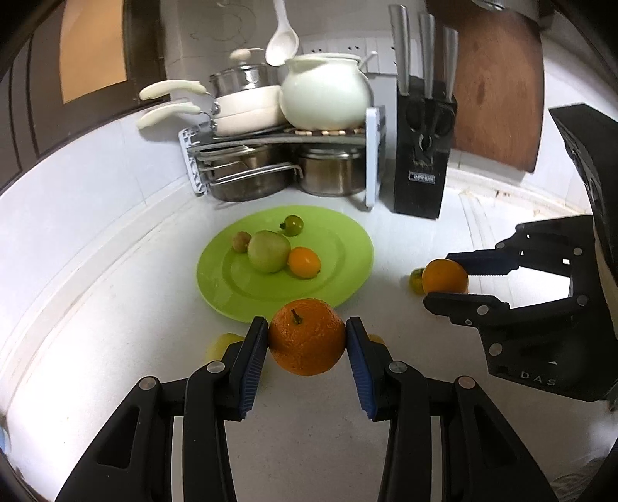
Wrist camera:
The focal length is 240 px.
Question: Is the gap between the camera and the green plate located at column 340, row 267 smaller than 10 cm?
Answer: No.

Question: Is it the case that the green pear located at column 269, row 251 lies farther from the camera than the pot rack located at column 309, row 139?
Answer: No.

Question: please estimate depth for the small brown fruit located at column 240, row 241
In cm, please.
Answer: Approximately 30.6 cm.

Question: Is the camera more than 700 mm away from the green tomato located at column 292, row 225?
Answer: No.

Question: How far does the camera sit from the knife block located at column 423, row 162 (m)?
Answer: 0.309 m, roughly.

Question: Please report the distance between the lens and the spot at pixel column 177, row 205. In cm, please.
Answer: Roughly 46.9 cm.

